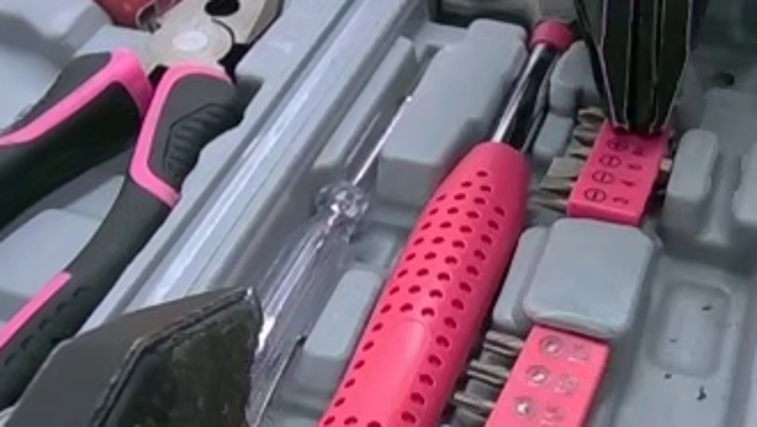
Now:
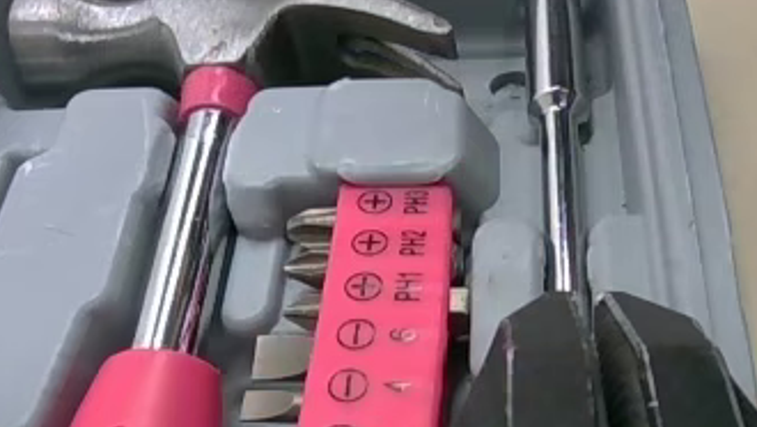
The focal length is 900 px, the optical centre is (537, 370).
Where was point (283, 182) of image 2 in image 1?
[581, 88]
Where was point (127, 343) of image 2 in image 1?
[488, 139]
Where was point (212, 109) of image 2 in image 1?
[549, 44]
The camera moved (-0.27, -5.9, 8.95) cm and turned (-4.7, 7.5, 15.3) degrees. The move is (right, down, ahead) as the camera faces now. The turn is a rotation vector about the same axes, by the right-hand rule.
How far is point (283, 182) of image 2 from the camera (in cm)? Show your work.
Same point in image 1: (581, 88)
Lens distortion: small
With the camera's turn undone = (581, 88) rotated by (4.7, -7.5, -15.3) degrees = (375, 17)
Shift in y = 17 - 182 = -165 px
Pixels from centre = 17 - 370 = -353 px
Depth = (focal length * move down - pixels from centre * move ahead) / shift = (900 * (-5.9) - (-353) * 8.95) / (-165) = (-5310 - (-3159.35)) / (-165) = -2150.65 / (-165) = 13.0 cm
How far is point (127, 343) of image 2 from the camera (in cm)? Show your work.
Same point in image 1: (488, 139)
Lens distortion: small
With the camera's turn undone = (488, 139) rotated by (4.7, -7.5, -15.3) degrees = (294, 92)
Shift in y = 92 - 343 = -251 px
Pixels from centre = 92 - 370 = -278 px
Depth = (focal length * move down - pixels from centre * move ahead) / shift = (900 * (-5.9) - (-278) * 8.95) / (-251) = (-5310 - (-2488.1)) / (-251) = -2821.9 / (-251) = 11.2 cm
